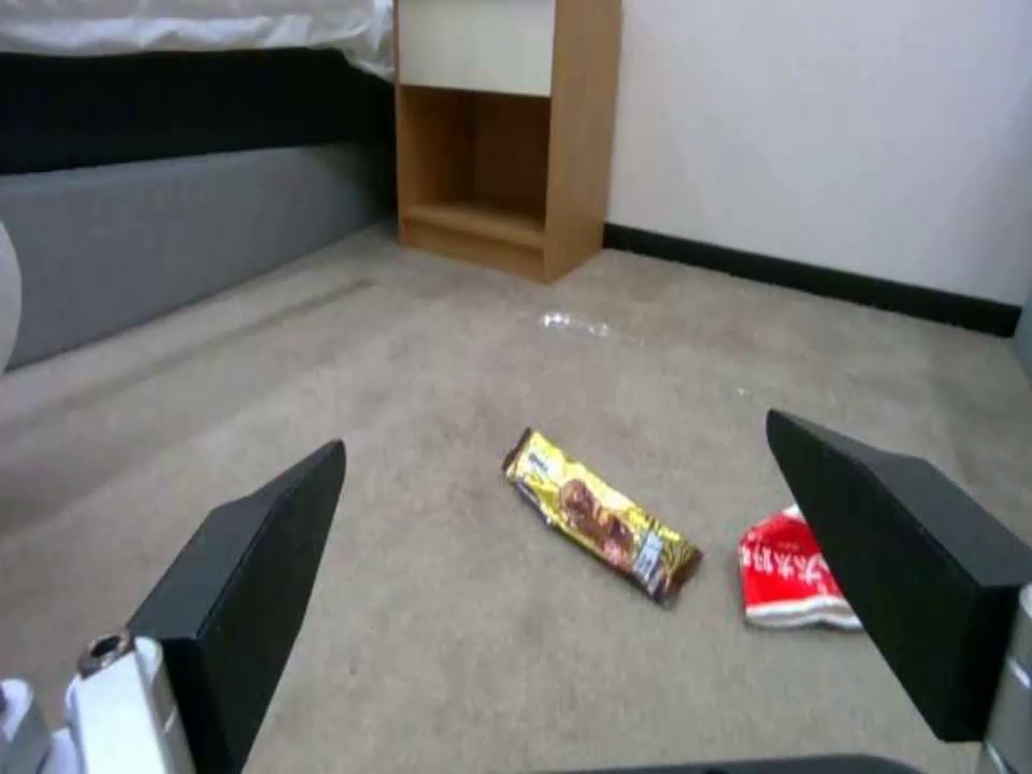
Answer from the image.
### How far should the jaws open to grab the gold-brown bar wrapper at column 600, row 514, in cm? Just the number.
6.6

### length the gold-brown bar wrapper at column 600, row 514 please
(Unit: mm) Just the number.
204

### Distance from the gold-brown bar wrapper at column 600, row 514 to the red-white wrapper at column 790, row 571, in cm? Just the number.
16.8

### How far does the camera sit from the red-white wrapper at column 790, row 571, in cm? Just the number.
45.7

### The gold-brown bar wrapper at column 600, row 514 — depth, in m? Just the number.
0.512

